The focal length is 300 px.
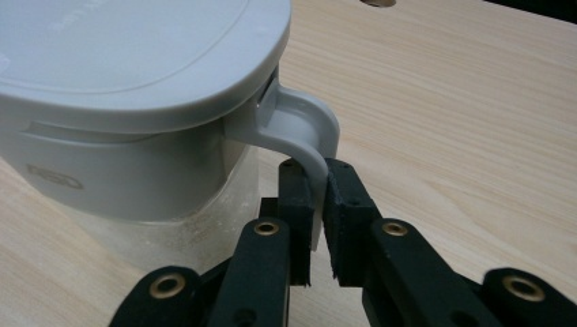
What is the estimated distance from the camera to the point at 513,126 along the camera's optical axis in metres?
0.234

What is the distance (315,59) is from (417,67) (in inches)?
3.79

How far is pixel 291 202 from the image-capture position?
0.079m

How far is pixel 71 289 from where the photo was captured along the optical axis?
13.8 cm

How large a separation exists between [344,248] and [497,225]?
15.0cm

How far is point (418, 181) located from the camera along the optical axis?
19.3cm

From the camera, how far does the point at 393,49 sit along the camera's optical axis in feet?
0.957

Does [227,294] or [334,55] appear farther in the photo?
[334,55]

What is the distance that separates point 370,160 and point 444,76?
135 millimetres

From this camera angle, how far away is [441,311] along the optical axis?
0.048 m

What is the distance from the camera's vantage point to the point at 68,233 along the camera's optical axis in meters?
0.155

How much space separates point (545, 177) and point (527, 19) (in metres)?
0.269

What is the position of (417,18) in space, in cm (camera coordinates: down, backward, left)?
(-16.7, -33.9, -14.9)

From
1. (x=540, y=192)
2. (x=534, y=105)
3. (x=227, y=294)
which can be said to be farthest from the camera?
(x=534, y=105)

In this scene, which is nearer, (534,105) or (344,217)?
(344,217)

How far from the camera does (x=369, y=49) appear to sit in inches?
11.35

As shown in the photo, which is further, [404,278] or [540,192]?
[540,192]

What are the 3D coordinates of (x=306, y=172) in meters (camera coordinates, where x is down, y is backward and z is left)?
(0.003, -0.093, -0.006)

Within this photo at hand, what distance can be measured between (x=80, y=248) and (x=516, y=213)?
0.825ft

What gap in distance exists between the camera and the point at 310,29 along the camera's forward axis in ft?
1.000

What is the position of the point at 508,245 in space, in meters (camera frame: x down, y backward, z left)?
(0.048, -0.169, -0.127)

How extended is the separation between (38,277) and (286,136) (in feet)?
0.479

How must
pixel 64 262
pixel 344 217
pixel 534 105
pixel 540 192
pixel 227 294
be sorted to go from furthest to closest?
pixel 534 105 → pixel 540 192 → pixel 64 262 → pixel 344 217 → pixel 227 294
